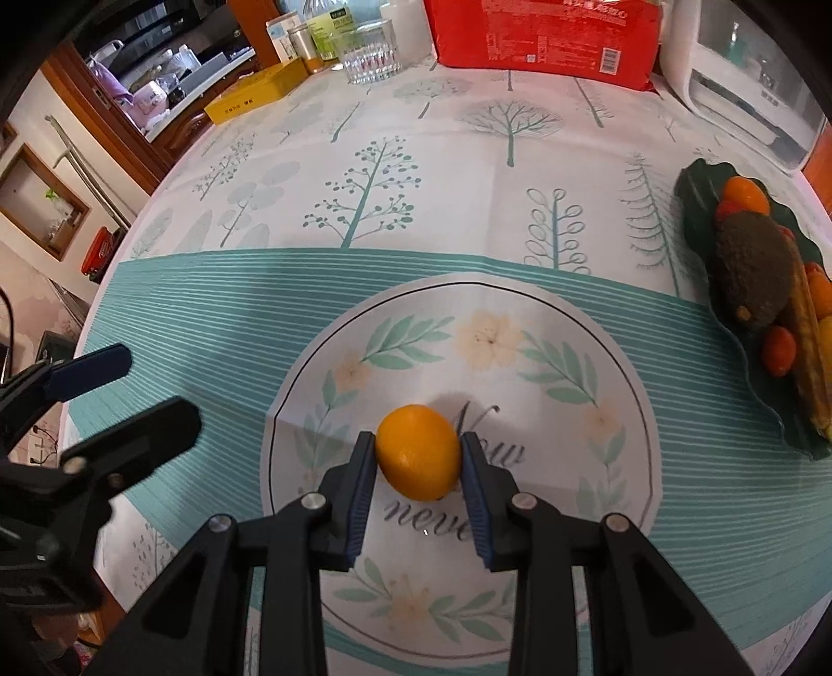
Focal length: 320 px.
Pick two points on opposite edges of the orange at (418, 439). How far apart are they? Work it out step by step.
Real size ~ 3.6 cm
Edges: (418, 404), (418, 501)
Size in the image = 501 - 404 = 97 px
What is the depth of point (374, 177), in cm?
21.0
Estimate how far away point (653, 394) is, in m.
0.126
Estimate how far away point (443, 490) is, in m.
0.108
